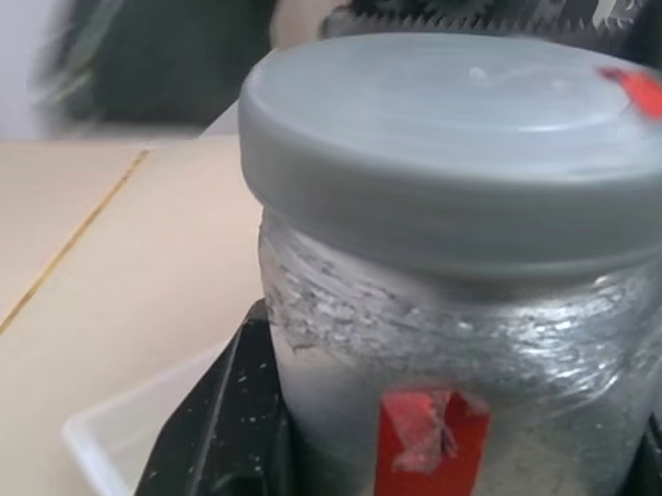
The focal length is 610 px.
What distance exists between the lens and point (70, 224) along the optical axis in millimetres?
506

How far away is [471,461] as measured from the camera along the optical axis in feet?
0.185

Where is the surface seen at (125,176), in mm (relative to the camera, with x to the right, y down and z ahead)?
(-193, -68, 590)

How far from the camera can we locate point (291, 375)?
64mm

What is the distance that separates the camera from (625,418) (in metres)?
0.058

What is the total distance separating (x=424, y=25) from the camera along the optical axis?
0.367 ft

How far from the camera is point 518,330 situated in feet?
0.171

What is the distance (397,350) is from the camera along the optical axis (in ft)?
0.180

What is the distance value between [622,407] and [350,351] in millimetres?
27

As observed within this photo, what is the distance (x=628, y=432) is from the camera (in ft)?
0.195

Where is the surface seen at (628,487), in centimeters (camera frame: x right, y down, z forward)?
(3.3, 2.7, 6.4)

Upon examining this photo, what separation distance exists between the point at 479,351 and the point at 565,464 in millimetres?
16

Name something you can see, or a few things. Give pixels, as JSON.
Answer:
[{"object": "jar", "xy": [471, 435]}, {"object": "lid", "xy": [481, 164]}]
